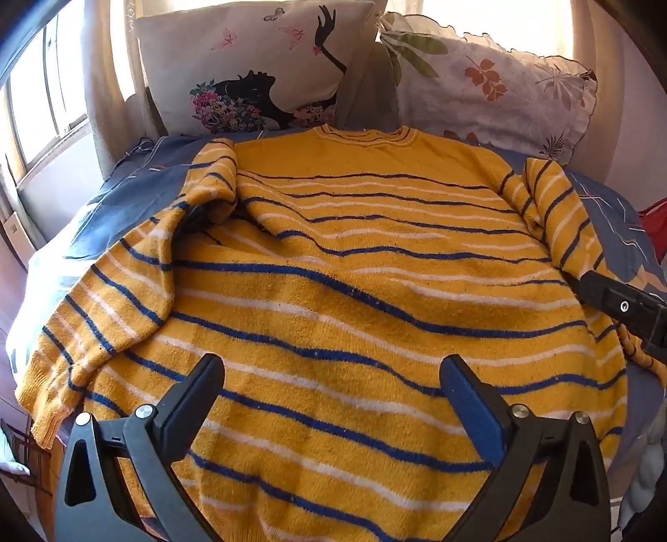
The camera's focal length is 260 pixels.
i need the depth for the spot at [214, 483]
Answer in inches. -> 3.2 in
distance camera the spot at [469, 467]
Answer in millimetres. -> 81 mm
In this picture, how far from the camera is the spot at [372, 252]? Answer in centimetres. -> 17.9 cm
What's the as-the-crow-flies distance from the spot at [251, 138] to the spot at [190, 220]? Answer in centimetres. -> 25.5 cm
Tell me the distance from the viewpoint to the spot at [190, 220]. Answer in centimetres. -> 19.2 cm
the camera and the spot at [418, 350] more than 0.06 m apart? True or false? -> True
